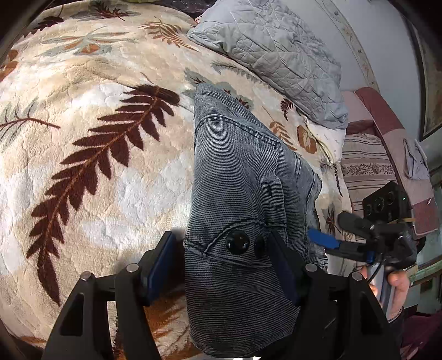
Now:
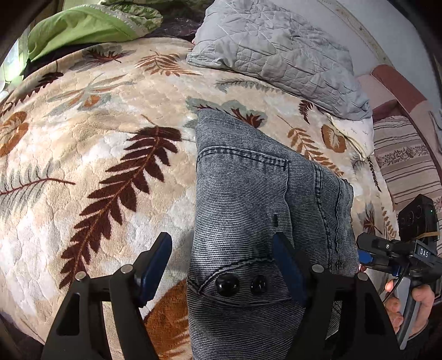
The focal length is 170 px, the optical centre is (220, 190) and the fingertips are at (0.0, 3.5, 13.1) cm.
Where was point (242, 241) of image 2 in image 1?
[248, 200]
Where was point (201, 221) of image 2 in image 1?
[208, 178]
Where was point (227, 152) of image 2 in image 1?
[230, 122]
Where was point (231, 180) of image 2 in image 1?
[236, 145]
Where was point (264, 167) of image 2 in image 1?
[259, 143]
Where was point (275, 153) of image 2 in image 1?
[266, 133]
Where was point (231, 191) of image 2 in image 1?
[236, 154]
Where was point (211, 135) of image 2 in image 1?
[215, 106]
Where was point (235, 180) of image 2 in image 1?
[238, 147]
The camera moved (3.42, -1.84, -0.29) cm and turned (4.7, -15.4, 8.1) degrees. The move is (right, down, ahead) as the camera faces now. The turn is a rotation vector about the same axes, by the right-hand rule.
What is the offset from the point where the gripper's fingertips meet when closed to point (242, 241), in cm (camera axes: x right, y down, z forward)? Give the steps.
In image 1: (248, 200)
Lens distortion: small
Corrected for the turn = (248, 200) rotated by (-4.7, 15.4, -8.1) degrees = (301, 208)
Parallax in x = 301 - 242 = 59 px
Pixels from centre = 301 - 220 = 81 px
Depth = (focal length × move right - pixels from centre × move ahead) / parallax = (170 × 3.42 - 81 × (-0.29)) / 59 = (581.4 - (-23.49)) / 59 = 604.89 / 59 = 10.3 cm
Right of the camera ≈ 1.4 cm
Down from the camera ≈ 3.2 cm
Offset = (right, down, depth) - fingertips = (1.4, 3.2, 10.3) - (0.0, 3.5, 13.1) = (1.4, -0.3, -2.8) cm
Between the fingers? maybe
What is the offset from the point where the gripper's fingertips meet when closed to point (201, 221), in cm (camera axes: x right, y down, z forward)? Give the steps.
In image 1: (208, 178)
Lens distortion: small
Corrected for the turn = (208, 178) rotated by (-4.7, 15.4, -8.1) degrees = (253, 190)
Parallax in x = 253 - 201 = 52 px
Pixels from centre = 253 - 220 = 33 px
Depth = (focal length × move right - pixels from centre × move ahead) / parallax = (170 × 3.42 - 33 × (-0.29)) / 52 = (581.4 - (-9.57)) / 52 = 590.97 / 52 = 11.4 cm
Right of the camera = (x - centre x) × depth / focal length = (201 - 220) × 11.4 / 170 = -1.3 cm
Down from the camera = (y - centre y) × depth / focal length = (221 - 190) × 11.4 / 170 = 2.1 cm
Offset = (right, down, depth) - fingertips = (-1.3, 2.1, 11.4) - (0.0, 3.5, 13.1) = (-1.3, -1.4, -1.7) cm
Between the fingers? maybe
